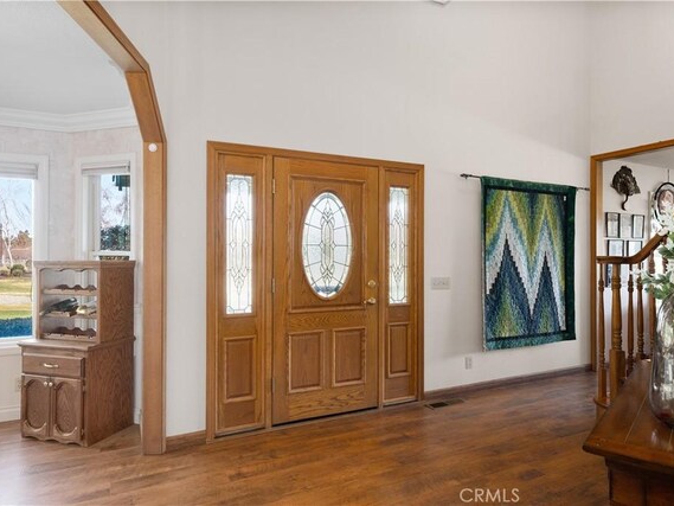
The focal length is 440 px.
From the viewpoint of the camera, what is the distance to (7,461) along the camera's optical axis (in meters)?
2.97

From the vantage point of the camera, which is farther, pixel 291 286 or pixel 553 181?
pixel 553 181

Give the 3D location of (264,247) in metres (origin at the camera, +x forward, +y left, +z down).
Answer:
(3.42, 0.56, -0.05)

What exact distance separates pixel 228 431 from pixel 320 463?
2.69ft

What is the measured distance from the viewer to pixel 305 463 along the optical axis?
113 inches

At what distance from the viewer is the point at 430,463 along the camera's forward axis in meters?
2.84

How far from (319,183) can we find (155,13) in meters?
1.62

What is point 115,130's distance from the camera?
388 centimetres

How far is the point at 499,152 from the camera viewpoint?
4520mm

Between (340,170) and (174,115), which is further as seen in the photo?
(340,170)

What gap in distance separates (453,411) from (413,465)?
3.58 ft

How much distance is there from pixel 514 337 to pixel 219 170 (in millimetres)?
3324

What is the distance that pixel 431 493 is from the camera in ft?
8.15

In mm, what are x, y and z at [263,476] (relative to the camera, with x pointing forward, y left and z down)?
(2706, 448, 1371)

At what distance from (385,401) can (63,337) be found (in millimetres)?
2665

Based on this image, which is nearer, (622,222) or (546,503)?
(546,503)

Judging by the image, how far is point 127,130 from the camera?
3.83 m

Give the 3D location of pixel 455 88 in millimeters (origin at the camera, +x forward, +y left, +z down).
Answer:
(4276, -1161, -1612)

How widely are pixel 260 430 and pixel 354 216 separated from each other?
1.87 m

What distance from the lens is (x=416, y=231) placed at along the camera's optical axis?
405 cm

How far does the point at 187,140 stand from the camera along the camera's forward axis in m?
3.17

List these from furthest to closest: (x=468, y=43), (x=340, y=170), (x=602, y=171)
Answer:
(x=602, y=171), (x=468, y=43), (x=340, y=170)

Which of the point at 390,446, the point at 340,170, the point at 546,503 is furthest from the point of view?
the point at 340,170
